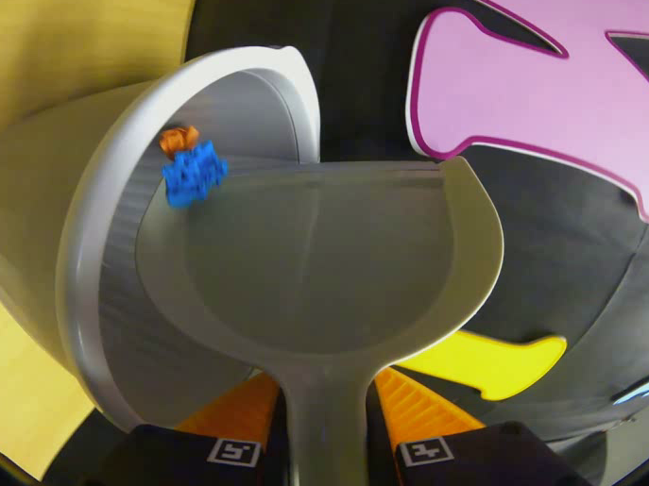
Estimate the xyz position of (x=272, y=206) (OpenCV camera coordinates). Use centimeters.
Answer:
(-3.2, -2.5, 18.0)

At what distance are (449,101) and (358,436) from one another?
0.260m

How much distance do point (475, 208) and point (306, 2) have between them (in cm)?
26.6

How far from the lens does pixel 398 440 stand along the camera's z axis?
73mm

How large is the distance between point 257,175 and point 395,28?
18.9 cm

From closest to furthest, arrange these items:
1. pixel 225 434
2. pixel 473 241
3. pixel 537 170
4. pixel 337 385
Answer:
pixel 225 434
pixel 337 385
pixel 473 241
pixel 537 170

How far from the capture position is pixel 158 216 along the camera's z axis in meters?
0.160

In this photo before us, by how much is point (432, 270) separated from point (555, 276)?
8.67 inches

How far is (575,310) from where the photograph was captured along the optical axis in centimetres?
27.0

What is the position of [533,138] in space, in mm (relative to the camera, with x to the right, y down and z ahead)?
(179, -100, 199)

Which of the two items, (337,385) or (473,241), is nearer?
(337,385)

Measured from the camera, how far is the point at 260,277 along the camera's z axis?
164 millimetres

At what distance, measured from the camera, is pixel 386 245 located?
6.72 inches

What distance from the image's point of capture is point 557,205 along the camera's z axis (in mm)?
223

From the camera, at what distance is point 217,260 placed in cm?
16.6

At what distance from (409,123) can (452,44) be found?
0.302 feet

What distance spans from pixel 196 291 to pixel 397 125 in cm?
21.6

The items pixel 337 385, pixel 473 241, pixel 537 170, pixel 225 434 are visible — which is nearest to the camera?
pixel 225 434

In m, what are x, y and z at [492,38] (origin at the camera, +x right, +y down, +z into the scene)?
(0.142, -0.193, 0.166)

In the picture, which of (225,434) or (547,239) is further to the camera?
(547,239)

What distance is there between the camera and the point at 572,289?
0.853 ft

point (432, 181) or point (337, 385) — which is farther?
point (432, 181)

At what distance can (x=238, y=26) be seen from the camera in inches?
9.35
